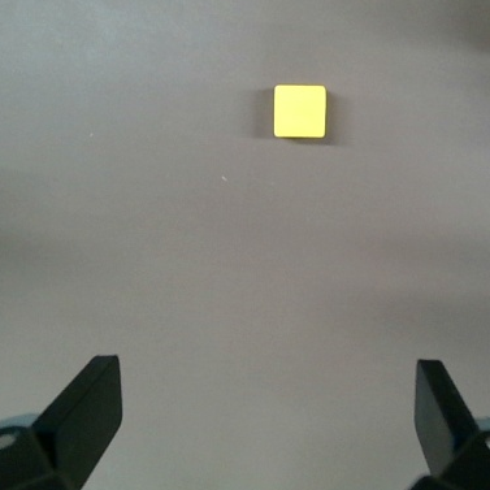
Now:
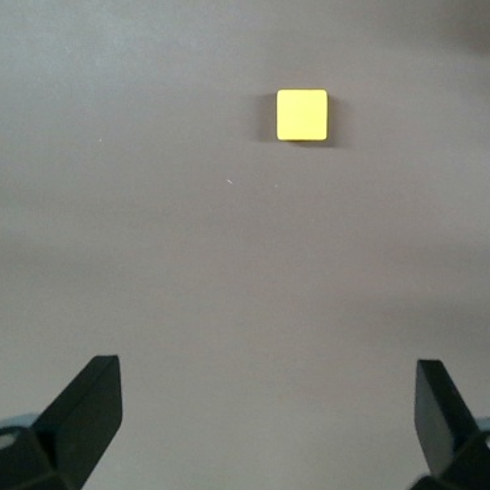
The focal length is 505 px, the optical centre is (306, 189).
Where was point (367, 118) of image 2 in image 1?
[366, 115]
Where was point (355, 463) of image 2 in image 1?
[350, 464]
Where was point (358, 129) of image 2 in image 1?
[357, 126]
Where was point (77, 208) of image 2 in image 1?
[67, 204]
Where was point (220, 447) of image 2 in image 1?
[213, 448]
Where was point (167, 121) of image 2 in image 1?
[160, 116]
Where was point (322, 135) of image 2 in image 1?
[321, 133]
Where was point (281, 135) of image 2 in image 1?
[278, 132]
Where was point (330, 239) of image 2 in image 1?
[327, 238]
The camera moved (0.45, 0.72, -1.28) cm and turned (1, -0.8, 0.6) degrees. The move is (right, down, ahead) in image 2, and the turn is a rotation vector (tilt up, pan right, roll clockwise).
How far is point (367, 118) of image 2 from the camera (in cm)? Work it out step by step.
Match in image 1: (366, 115)
Lens distortion: small
Corrected for the turn = (366, 115) rotated by (-1, 0.8, -0.6) degrees = (372, 123)
Disparity in x = 372 - 367 = 5 px, too small to triangulate
Estimated depth ≈ 55.2 cm
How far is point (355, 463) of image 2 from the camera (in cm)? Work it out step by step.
Match in image 1: (350, 464)
Lens distortion: small
Corrected for the turn = (350, 464) rotated by (-1, 0.8, -0.6) degrees = (361, 475)
Disparity in y = 475 - 463 = 12 px
Pixels from centre = 475 - 189 = 286 px
Depth = (focal length · move down - pixels from centre · move ahead) / disparity = (505 · 0.72 - 286 · (-1.28)) / 12 = (363.6 - (-366.08)) / 12 = 729.68 / 12 = 60.8 cm
